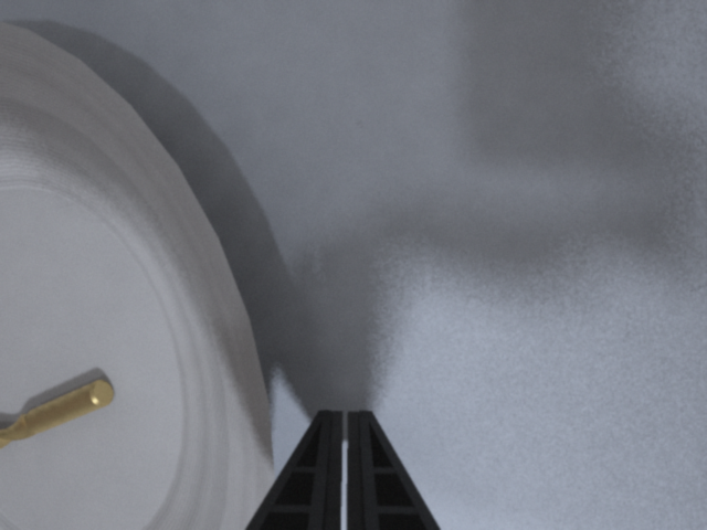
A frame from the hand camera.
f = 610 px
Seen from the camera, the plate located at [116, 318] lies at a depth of sixteen centimetres.
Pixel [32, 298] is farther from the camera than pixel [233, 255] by three centimetres.
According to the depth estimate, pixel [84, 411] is sixteen centimetres from the camera.
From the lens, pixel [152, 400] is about sixteen centimetres away.
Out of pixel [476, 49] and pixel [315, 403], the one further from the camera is pixel [315, 403].
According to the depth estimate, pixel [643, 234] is ten centimetres from the camera.
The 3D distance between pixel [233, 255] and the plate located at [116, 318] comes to four centimetres.
